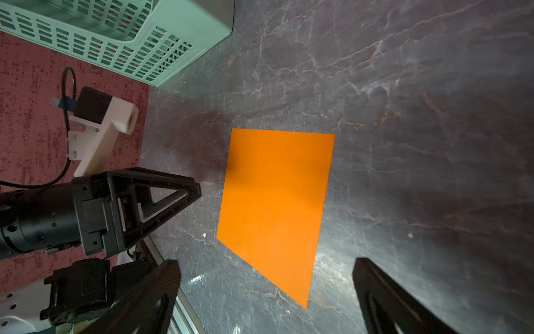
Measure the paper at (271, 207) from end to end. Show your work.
Real size ~ 14.4 cm
Edges: (261, 273), (284, 132)
Size in pixels = sqrt((284 - 261)**2 + (273 - 132)**2) = 143 px
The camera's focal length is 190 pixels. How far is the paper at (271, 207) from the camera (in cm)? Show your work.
Depth = focal length * real size / size in pixels = 190 * 14.4 / 143 = 19.1 cm
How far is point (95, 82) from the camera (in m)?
0.533
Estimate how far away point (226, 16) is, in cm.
26.5
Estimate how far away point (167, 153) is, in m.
0.414
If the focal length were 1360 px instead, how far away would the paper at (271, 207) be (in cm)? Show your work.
Depth = focal length * real size / size in pixels = 1360 * 14.4 / 143 = 137.0 cm
